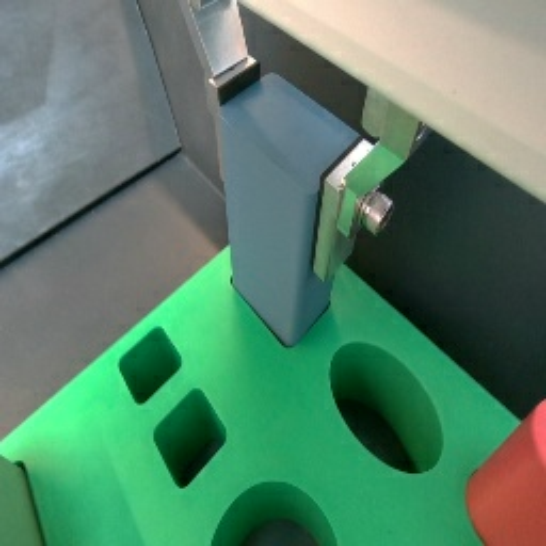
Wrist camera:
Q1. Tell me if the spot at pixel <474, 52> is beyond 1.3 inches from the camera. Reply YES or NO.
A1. YES.

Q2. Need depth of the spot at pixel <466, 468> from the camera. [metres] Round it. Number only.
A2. 0.14

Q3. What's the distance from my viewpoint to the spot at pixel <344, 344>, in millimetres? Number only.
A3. 173

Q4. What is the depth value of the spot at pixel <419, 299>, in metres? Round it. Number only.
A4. 0.19

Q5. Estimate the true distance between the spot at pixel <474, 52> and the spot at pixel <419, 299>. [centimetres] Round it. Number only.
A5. 15

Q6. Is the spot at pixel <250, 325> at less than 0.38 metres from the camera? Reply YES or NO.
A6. YES.

